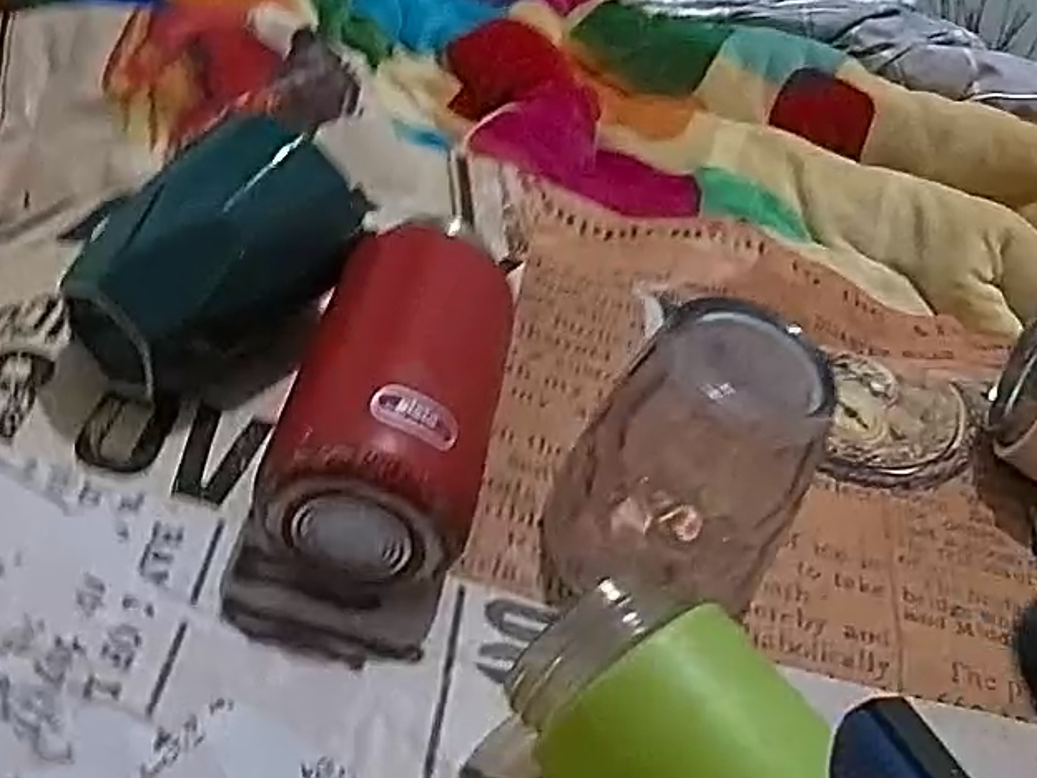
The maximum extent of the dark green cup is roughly ninety-seven millimetres.
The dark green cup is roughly sixty-four millimetres across.
